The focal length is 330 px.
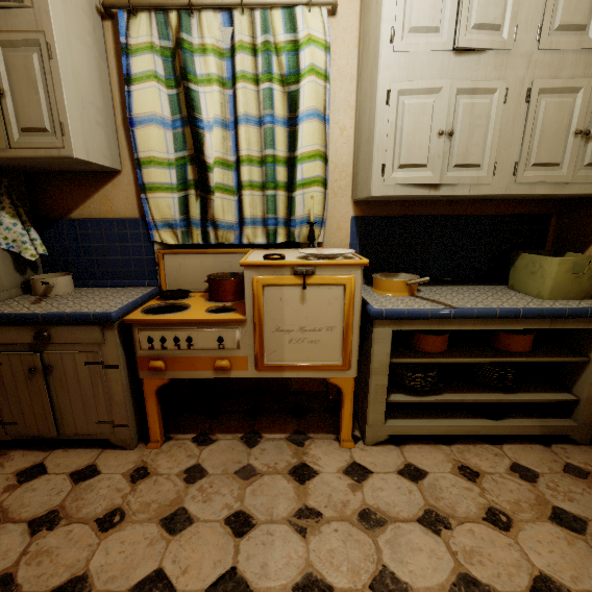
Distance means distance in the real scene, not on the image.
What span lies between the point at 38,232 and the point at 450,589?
282 cm

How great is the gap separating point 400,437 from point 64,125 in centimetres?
240

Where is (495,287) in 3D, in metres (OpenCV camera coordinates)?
(1.27, -0.05, 2.20)

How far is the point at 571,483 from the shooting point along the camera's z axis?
165 cm

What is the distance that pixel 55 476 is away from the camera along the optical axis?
1.60 meters

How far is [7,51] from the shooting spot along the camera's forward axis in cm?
150

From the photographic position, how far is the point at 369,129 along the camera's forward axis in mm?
1752

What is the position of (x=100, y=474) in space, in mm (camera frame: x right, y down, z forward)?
(-1002, 915, 1621)

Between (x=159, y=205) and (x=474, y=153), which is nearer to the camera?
(x=474, y=153)

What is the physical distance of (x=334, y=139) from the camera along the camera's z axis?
6.87 feet

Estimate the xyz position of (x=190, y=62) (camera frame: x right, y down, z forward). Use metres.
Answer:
(-0.59, -1.29, 1.88)

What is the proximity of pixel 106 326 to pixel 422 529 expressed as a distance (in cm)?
172

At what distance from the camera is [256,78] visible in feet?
6.40

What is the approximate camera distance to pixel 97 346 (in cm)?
166

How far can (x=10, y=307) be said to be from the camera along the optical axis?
5.52 feet

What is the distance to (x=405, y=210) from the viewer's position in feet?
7.25

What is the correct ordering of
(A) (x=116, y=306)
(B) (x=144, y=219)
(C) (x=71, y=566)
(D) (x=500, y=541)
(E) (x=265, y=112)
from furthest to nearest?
(B) (x=144, y=219)
(E) (x=265, y=112)
(A) (x=116, y=306)
(D) (x=500, y=541)
(C) (x=71, y=566)

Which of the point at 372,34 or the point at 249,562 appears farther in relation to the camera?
the point at 372,34

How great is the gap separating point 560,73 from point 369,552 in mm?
2243

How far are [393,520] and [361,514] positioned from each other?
0.44 ft

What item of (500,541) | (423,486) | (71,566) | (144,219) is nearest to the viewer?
(71,566)

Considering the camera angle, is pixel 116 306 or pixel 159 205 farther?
pixel 159 205

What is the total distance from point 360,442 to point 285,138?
6.07 feet
